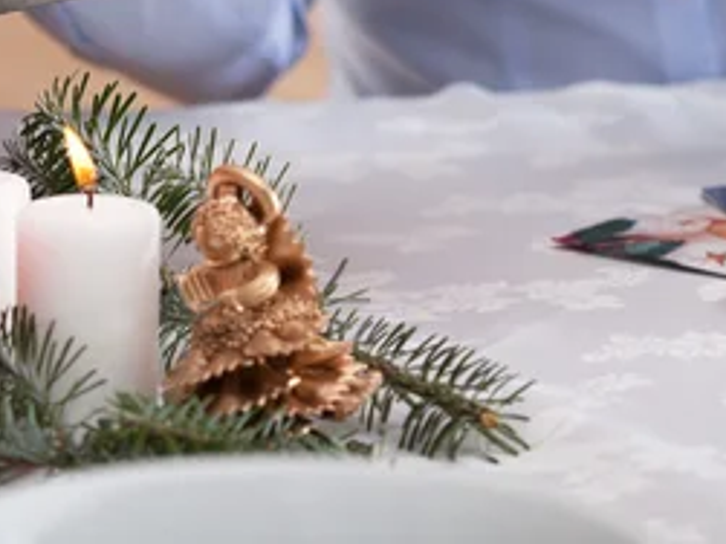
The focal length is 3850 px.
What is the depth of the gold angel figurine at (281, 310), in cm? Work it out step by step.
Edge pixels: (234, 164), (234, 413)
True span ~ 7.4 cm
Span in the image = 413 - 164 = 249 px
Depth = focal length * true span / span in the image = 3850 * 7.4 / 249 = 114.4 cm
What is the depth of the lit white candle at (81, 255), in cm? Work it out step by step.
Edge pixels: (74, 129), (74, 419)
True span ~ 8.7 cm
Span in the image = 419 - 129 = 290 px
Depth = focal length * true span / span in the image = 3850 * 8.7 / 290 = 115.5 cm
